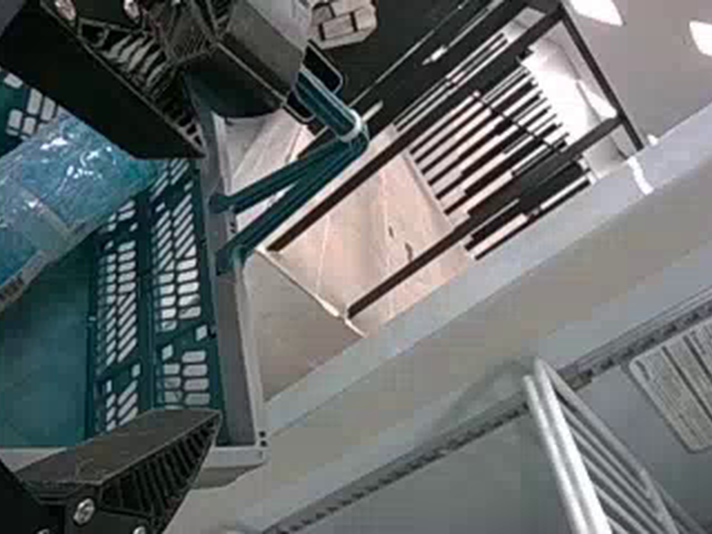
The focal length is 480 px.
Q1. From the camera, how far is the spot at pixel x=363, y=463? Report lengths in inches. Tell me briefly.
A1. Relative to the camera, the spot at pixel x=363, y=463 sits at a depth of 14.0 inches.

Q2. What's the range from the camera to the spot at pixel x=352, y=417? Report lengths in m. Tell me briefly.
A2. From where the picture was taken, the spot at pixel x=352, y=417 is about 0.327 meters away.

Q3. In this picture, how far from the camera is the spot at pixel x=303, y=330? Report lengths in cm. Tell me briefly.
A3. The spot at pixel x=303, y=330 lies at roughly 125.2 centimeters from the camera.

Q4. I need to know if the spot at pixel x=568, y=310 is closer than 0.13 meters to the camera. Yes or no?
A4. no

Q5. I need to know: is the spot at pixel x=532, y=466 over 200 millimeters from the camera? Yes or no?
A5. yes

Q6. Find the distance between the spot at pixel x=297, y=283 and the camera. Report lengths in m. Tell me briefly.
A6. Along the camera's viewing axis, the spot at pixel x=297, y=283 is 1.183 meters out.

